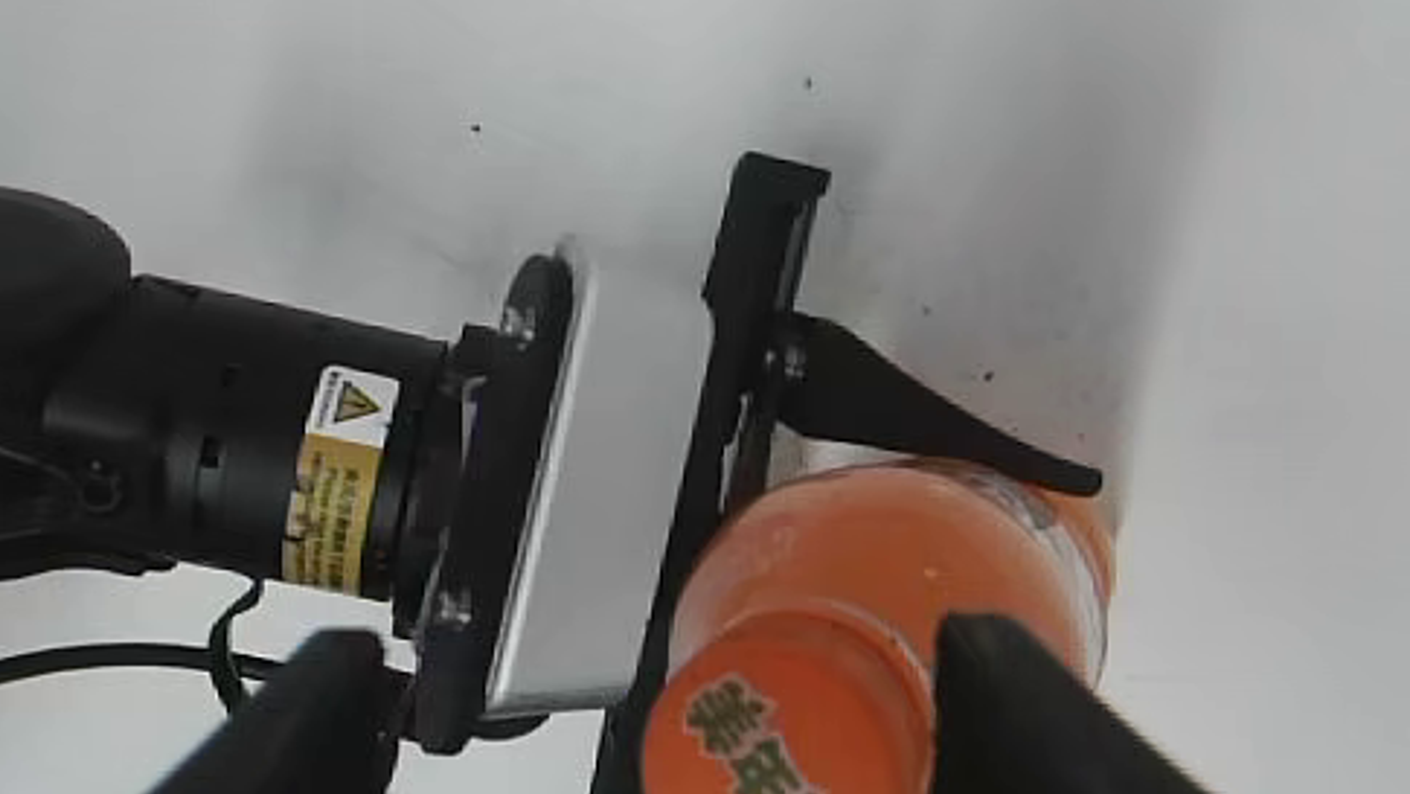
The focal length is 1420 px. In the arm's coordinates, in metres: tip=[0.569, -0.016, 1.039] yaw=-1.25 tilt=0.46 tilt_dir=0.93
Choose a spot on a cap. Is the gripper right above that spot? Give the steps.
Cap: pixel (786, 766)
Going straight down, the gripper lands at: (740, 647)
Gap right in the image ≈ 0.005 m
Gap up in the image ≈ -0.012 m
Image right, in the arm's axes = (cos(yaw), sin(yaw)) = (cos(-1.25), sin(-1.25)) = (0.315, -0.949)
Image up, in the arm's axes = (-sin(yaw), cos(yaw)) = (0.949, 0.315)
Move = gap right × image right + gap up × image up = 0.005 × (0.315, -0.949) + (-0.012) × (0.949, 0.315) = (-0.010, -0.009) m
New position = tip + move = (0.569, -0.016) + (-0.010, -0.009) = (0.559, -0.025) m
Distance to move = √((-0.010)² + (-0.009)²) = 0.013 m
Lined up (within 0.02 m)? 0.013 < 0.02, so yes
